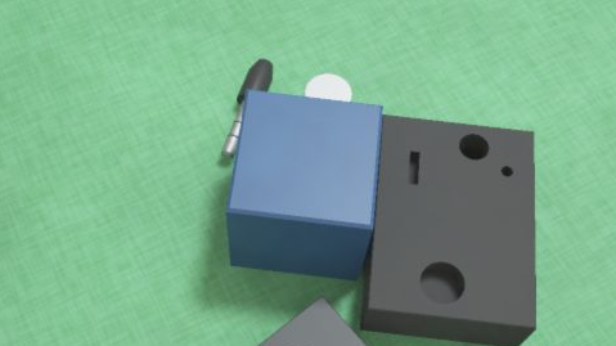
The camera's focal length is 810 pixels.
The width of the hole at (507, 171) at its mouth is 0.2 inches.
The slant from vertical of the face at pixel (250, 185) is 90°.
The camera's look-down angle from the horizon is 61°.
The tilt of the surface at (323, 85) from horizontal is 0°.
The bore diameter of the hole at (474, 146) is 0.5 inches.
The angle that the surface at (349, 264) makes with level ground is 90°.
